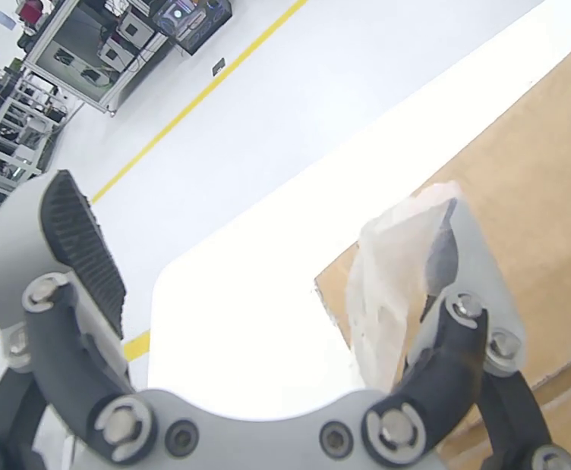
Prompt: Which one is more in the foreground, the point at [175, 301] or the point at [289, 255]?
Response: the point at [289, 255]

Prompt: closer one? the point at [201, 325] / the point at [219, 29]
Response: the point at [201, 325]

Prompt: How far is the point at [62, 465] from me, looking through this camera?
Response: approximately 163 centimeters

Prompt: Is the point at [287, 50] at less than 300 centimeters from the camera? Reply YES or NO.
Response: YES

